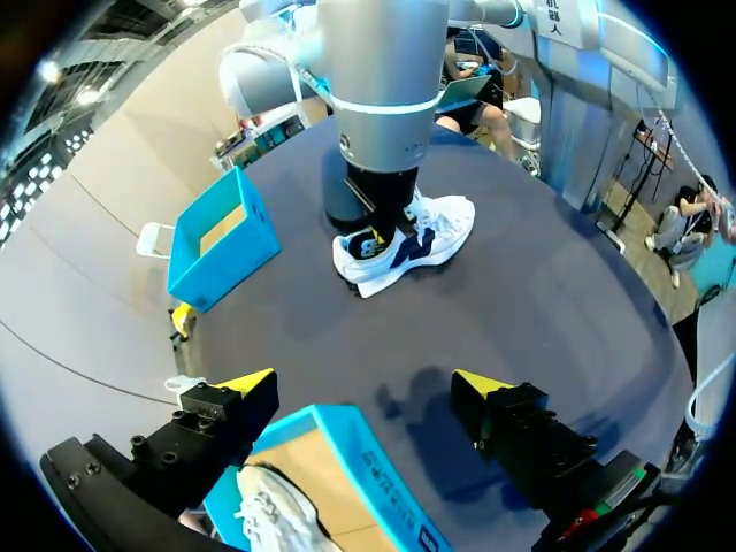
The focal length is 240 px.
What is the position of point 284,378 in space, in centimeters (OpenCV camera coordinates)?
(-15.7, 18.9, 42.6)

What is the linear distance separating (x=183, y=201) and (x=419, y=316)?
2.932m

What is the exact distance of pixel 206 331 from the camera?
1.797 ft

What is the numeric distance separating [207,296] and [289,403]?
1.206 feet

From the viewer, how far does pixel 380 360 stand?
39.4cm

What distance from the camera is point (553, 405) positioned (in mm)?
264

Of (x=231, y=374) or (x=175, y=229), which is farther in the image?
(x=175, y=229)

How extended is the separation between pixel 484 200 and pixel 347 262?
13.60 inches

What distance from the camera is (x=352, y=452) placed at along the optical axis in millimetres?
238

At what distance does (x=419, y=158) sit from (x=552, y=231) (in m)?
0.388

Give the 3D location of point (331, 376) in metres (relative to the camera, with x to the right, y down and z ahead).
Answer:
(-0.060, 0.168, 0.404)

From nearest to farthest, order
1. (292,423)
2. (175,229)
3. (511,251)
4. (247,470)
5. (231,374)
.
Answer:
(292,423) < (247,470) < (511,251) < (231,374) < (175,229)

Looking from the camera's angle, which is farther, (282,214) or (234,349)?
(282,214)

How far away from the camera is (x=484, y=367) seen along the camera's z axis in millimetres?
336

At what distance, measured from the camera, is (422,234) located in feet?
1.310

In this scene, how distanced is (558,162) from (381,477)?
38.82 inches

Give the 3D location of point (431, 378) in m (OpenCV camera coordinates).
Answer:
(0.105, 0.155, 0.354)

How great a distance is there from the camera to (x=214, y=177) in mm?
2147

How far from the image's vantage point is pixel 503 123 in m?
1.055

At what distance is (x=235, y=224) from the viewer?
2.379ft

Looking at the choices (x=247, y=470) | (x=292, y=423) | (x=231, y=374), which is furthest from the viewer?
(x=231, y=374)

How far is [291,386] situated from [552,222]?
638 millimetres
